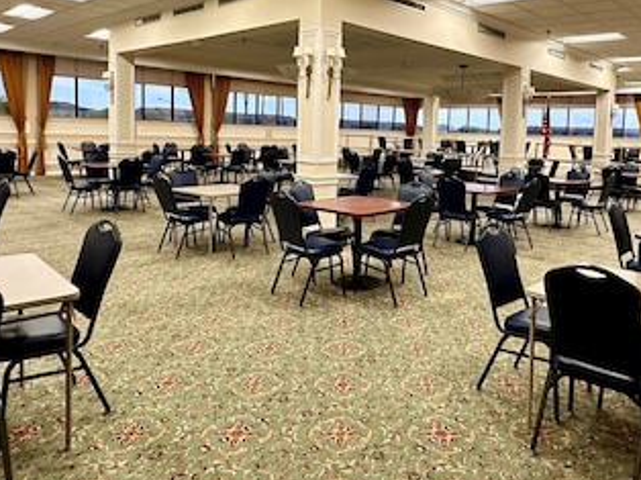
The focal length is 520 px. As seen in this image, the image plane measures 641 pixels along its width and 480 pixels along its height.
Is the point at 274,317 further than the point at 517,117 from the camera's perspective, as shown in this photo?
No

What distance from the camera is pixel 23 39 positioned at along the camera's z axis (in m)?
12.3

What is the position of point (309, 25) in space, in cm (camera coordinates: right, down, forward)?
(-12, -274, 637)

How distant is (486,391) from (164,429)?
5.73 ft

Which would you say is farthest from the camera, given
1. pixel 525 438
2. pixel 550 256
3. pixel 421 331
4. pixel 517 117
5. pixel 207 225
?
pixel 517 117

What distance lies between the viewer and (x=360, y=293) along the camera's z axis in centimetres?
483

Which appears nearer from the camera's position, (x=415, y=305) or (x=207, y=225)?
(x=415, y=305)

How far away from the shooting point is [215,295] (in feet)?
15.7

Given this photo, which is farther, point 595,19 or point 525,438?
point 595,19

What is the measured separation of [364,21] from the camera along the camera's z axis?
6.65 meters

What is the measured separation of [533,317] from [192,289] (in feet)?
10.7

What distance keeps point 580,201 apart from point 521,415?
228 inches

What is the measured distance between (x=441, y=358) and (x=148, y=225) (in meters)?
5.67

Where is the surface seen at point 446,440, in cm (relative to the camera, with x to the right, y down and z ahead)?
(63, 95, 264)

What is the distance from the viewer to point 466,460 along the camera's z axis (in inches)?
97.6

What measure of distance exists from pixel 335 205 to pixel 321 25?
8.58 feet

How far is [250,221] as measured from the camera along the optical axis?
5.95 m

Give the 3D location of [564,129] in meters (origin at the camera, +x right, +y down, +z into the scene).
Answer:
(10.84, -4.95, 21.76)

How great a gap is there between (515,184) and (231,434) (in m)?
6.14

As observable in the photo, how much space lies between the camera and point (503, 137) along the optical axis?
10471mm

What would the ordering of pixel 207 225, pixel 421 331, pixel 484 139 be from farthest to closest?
pixel 484 139 → pixel 207 225 → pixel 421 331

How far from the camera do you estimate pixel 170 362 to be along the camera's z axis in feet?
11.5

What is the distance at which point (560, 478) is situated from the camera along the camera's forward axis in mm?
2331
